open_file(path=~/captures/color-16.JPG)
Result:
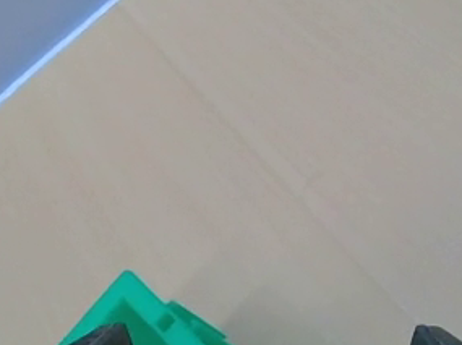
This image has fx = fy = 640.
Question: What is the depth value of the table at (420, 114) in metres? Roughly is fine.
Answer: Depth: 0.34 m.

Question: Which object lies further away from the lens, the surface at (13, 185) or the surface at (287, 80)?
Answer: Probably the surface at (13, 185).

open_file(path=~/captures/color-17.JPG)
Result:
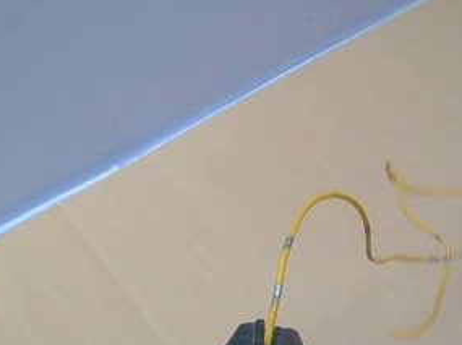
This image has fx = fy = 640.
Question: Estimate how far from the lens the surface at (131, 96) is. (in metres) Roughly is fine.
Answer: Estimated at 0.62 m.

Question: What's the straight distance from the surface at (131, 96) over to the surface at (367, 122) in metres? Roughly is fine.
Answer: Just about 0.22 m.

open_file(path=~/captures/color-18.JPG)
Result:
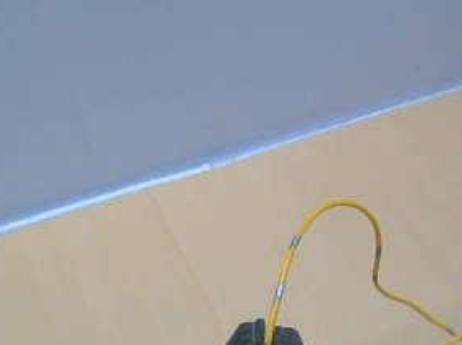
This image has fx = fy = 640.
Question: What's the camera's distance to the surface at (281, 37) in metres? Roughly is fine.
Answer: Roughly 0.61 m.

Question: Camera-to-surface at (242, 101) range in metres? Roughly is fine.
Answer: Around 0.64 m.

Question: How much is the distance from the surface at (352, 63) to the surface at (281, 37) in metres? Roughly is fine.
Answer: It comes to 0.09 m.

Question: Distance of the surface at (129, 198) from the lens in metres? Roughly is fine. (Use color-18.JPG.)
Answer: I'd estimate 0.63 m.

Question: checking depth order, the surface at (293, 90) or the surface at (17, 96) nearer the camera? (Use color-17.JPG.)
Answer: The closer one is the surface at (17, 96).

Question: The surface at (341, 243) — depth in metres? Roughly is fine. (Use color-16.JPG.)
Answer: The depth is 0.32 m.

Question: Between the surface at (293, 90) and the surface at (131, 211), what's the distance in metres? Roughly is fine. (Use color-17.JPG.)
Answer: They're about 0.21 m apart.

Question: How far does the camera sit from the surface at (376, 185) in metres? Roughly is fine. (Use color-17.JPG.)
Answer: Estimated at 0.55 m.

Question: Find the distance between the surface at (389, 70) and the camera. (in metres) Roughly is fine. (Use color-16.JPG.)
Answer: Around 0.37 m.

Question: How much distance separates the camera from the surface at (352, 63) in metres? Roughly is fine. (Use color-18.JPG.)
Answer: Its depth is about 0.66 m.

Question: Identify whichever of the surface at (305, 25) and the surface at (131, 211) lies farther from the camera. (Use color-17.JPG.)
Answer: That's the surface at (305, 25).

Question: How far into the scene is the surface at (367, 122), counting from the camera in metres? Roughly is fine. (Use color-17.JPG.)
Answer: 0.61 m from the camera.

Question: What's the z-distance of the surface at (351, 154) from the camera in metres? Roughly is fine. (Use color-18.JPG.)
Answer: Roughly 0.66 m.

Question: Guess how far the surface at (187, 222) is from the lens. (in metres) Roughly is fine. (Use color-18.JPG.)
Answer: Estimated at 0.59 m.

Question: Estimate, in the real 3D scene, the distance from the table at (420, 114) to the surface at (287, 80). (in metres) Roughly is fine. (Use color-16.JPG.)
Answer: ~0.09 m

